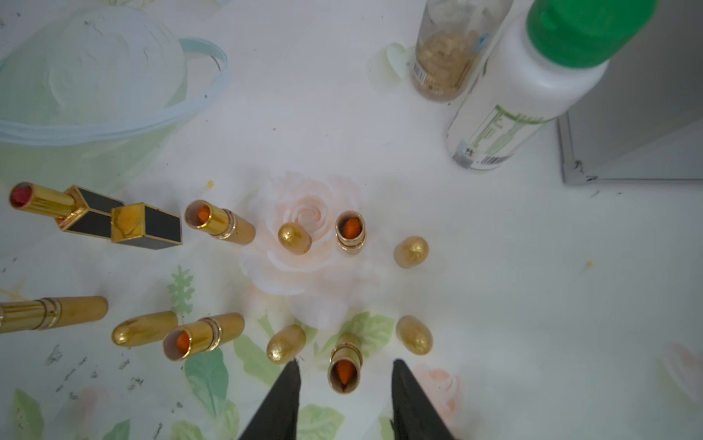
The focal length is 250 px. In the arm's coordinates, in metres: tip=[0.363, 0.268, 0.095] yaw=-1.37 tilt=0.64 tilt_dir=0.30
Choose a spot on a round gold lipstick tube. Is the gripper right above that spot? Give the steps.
Round gold lipstick tube: pixel (344, 374)
Where the gripper would land: (355, 326)
Gap right in the picture ≈ -0.004 m
Gap up in the picture ≈ -0.013 m
Picture right, in the arm's axes = (cos(yaw), sin(yaw)) = (cos(-1.37), sin(-1.37)) = (0.199, -0.980)
Picture up, in the arm's axes = (-sin(yaw), cos(yaw)) = (0.980, 0.199)
Move = gap right × picture right + gap up × picture up = -0.004 × (0.199, -0.980) + (-0.013) × (0.980, 0.199) = (-0.014, 0.001) m
Goal = tip + move = (0.363, 0.268) + (-0.014, 0.001) = (0.349, 0.269) m
Distance to move = √((-0.014)² + 0.001²) = 0.014 m
Lined up (within 0.02 m)? 0.014 < 0.02, so yes
